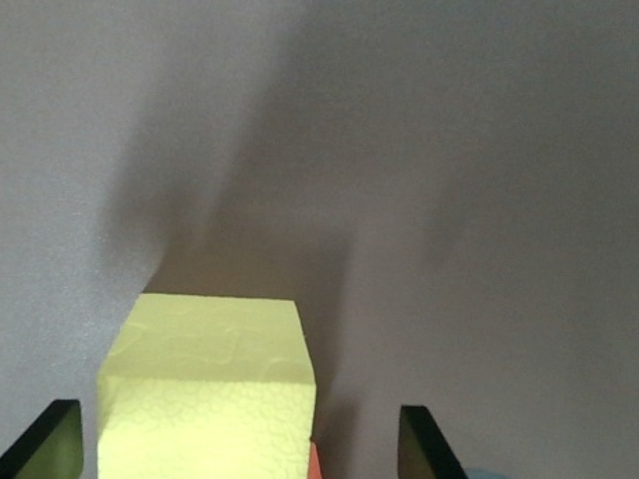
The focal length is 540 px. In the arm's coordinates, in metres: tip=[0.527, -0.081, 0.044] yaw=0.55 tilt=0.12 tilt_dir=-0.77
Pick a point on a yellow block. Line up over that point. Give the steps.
Yellow block: pixel (208, 439)
Spot straight below the gripper: (240, 432)
Gap right in the image ≈ -0.008 m
Gap up in the image ≈ 0.007 m
Image right, in the arm's axes = (cos(yaw), sin(yaw)) = (cos(0.55), sin(0.55)) = (0.853, 0.523)
Image up, in the arm's axes = (-sin(yaw), cos(yaw)) = (-0.523, 0.853)
Move = gap right · image right + gap up · image up = -0.008 · (0.853, 0.523) + 0.007 · (-0.523, 0.853) = (-0.010, 0.002) m
Goal = tip + move = (0.527, -0.081) + (-0.010, 0.002) = (0.517, -0.079) m
Distance to move = √((-0.010)² + 0.002²) = 0.010 m
Already lined up (within 0.02 m)? 0.010 < 0.02, so yes
